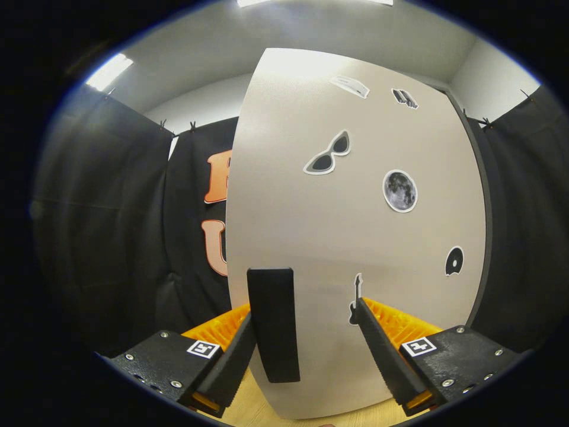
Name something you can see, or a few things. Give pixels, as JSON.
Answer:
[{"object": "pale shoe cabinet door", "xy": [343, 237]}, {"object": "black handle", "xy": [274, 322]}]

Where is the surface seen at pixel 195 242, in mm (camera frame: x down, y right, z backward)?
(163, -464, -927)

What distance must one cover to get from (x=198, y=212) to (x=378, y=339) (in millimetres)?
1006

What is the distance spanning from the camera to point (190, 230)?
943mm

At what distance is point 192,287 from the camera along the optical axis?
34.82 inches

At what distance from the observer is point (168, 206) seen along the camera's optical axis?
974 millimetres

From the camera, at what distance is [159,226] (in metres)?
0.94

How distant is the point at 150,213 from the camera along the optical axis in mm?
909

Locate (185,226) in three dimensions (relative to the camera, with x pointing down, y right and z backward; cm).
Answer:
(7.5, -53.8, -95.1)

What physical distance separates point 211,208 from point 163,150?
58.8 centimetres

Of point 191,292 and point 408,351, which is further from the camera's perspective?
point 191,292

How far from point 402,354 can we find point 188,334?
4.75 inches

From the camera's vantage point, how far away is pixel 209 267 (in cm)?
89.2

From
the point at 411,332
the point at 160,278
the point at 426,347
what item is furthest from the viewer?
the point at 160,278

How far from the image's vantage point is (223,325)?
0.11m

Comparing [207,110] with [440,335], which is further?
[207,110]

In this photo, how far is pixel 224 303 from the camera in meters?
0.85

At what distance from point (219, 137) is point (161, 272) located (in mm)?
898
